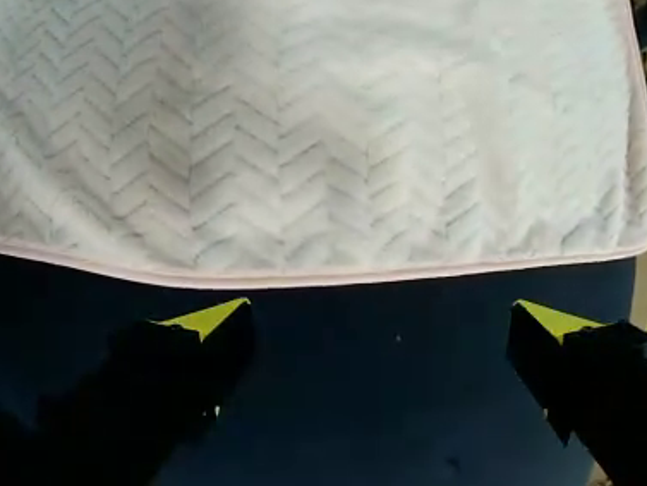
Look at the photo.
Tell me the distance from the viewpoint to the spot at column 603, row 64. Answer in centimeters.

It's roughly 22.8 centimeters from the lens.

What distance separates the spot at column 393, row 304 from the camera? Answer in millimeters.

216 millimeters, roughly.

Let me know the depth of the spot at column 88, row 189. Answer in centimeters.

Maybe 18.5 centimeters.

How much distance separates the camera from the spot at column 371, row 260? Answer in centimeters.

20.6 centimeters or so.

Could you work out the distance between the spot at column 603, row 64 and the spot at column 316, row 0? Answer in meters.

Somewhere around 0.267 meters.

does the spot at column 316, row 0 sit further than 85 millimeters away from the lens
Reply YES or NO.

YES

